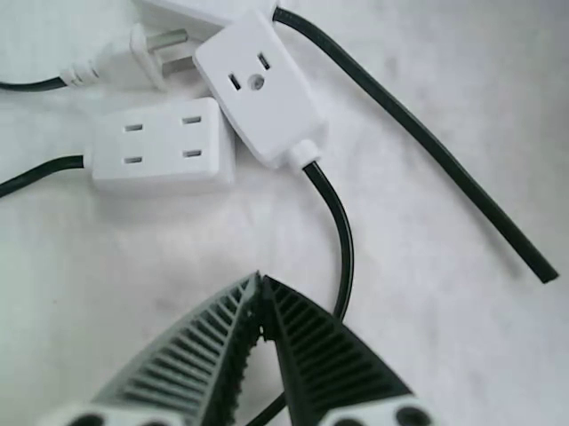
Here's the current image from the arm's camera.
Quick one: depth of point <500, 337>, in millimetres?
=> 127
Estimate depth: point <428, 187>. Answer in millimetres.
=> 140
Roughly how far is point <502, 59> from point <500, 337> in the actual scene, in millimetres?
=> 96
